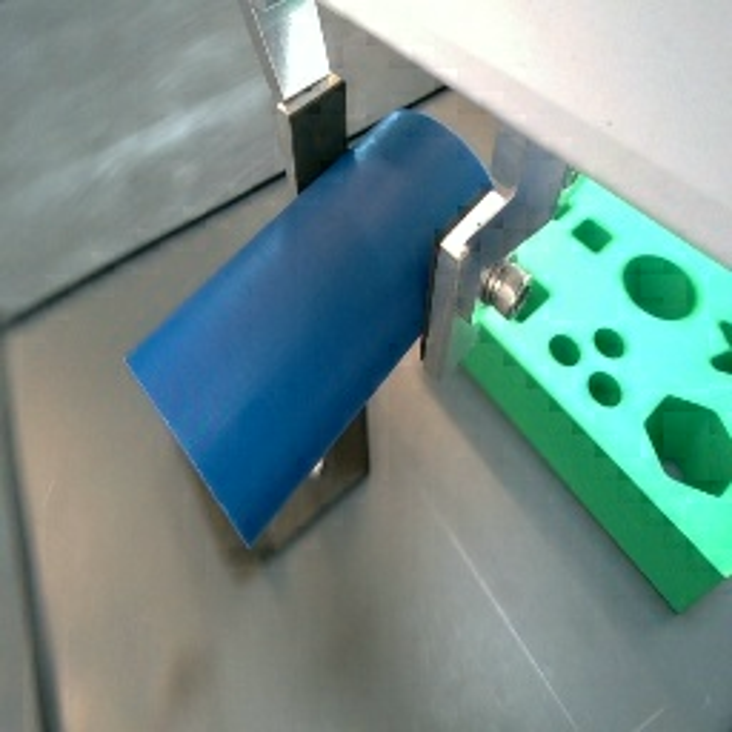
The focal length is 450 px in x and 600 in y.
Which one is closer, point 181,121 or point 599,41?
point 599,41

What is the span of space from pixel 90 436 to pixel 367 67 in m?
0.423

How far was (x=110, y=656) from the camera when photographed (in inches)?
10.86

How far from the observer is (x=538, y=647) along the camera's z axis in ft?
0.867

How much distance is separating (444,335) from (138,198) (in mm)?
427

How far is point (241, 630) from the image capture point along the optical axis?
279mm

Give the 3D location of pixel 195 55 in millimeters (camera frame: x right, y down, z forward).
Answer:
(-171, -245, 467)

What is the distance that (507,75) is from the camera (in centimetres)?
6.2

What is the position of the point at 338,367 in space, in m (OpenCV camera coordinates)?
(-0.005, 0.000, 0.107)

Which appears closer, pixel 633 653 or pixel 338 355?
pixel 338 355

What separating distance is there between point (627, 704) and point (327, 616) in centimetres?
17.5

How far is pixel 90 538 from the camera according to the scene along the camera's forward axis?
0.313 m

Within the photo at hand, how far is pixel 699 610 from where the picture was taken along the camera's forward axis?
26.8 cm

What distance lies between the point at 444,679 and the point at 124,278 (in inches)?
15.35

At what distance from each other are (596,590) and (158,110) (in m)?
0.498

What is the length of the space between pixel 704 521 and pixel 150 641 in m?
0.330

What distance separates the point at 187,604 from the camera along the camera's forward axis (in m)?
0.288

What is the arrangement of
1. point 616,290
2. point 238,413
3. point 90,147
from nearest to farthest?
point 238,413
point 616,290
point 90,147

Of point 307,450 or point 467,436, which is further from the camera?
point 467,436

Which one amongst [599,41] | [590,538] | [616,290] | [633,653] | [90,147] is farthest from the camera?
[90,147]

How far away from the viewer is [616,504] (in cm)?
27.6

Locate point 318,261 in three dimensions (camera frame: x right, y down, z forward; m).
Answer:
(-0.009, -0.019, 0.109)

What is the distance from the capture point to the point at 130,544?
309mm
